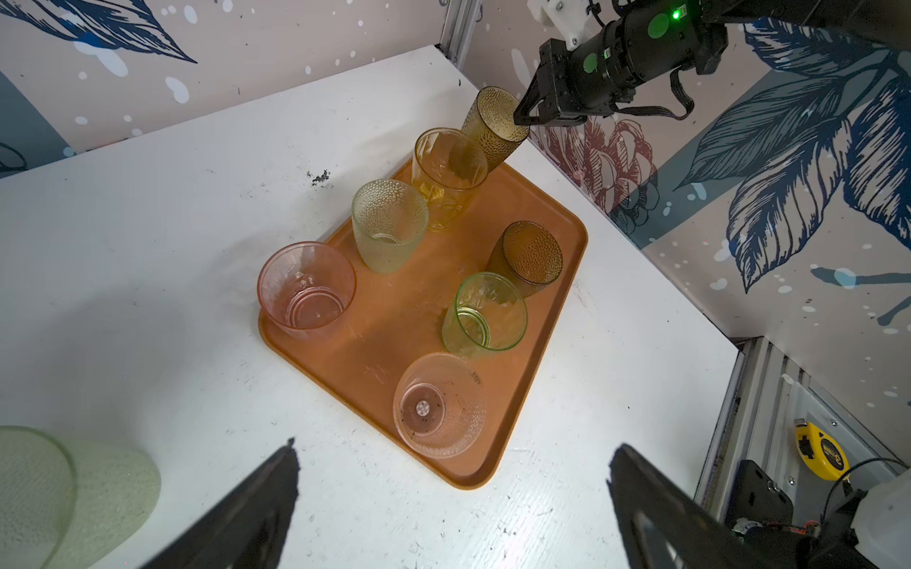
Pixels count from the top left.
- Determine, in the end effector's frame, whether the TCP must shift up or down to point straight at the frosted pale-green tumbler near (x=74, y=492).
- The gripper should go down.
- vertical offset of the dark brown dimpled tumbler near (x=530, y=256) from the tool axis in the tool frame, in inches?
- Go 2 in down.
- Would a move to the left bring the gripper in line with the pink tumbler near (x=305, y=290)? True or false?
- true
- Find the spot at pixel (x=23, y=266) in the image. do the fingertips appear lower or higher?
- In the image, the fingertips appear lower than the spot at pixel (x=23, y=266).
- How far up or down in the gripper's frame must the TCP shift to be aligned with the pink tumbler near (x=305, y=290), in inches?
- Move the gripper 3 in down.
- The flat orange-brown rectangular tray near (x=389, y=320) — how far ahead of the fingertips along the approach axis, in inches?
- The flat orange-brown rectangular tray near (x=389, y=320): 9 in.
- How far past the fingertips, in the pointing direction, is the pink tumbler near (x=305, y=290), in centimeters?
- Estimated 22 cm.
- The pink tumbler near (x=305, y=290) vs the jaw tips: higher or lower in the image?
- In the image, the pink tumbler near (x=305, y=290) appears higher than the jaw tips.
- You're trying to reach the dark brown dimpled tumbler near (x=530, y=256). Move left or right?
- Going by the photo, right.
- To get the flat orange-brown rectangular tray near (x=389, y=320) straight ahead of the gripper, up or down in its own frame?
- Move the gripper down.
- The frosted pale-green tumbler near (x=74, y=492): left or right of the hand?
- Pretty sure it's left.
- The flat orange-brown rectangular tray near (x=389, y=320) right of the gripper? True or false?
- false
